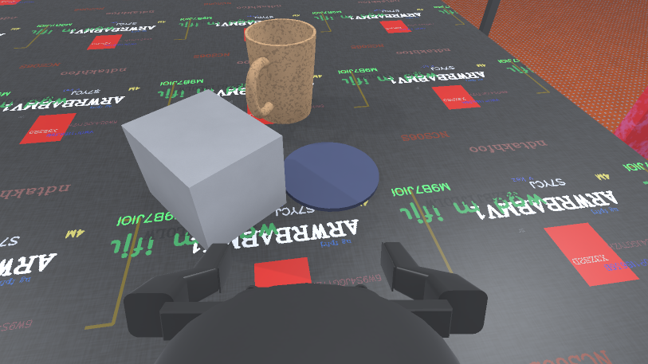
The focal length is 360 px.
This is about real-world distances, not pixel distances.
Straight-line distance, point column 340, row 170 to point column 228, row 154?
12.2cm.
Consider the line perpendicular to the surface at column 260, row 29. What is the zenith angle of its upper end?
88°.
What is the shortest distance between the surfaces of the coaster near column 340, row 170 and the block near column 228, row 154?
0.6cm.
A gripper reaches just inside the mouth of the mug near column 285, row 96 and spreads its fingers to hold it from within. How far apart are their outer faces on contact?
6.5cm.
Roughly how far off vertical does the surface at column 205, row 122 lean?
90°.
